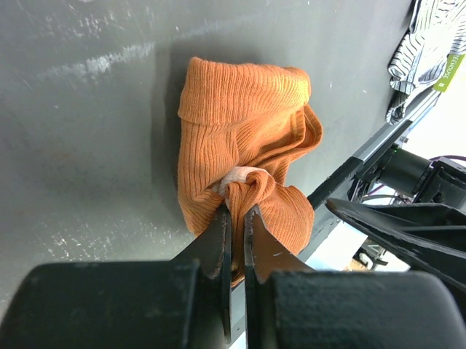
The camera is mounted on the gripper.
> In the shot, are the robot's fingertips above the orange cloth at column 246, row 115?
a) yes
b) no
b)
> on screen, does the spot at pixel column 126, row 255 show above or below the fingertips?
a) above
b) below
b)
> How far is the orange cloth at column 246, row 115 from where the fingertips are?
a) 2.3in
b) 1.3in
a)
